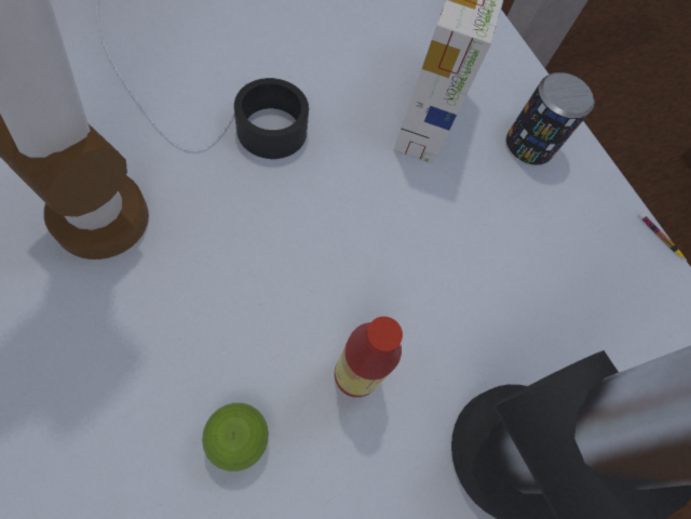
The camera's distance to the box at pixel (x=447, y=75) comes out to 22 inches.
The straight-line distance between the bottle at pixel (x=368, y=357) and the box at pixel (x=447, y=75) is 13 inches.
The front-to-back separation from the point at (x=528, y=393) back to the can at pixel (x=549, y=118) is 10 inches.
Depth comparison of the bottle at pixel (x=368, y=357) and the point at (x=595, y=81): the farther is the point at (x=595, y=81).
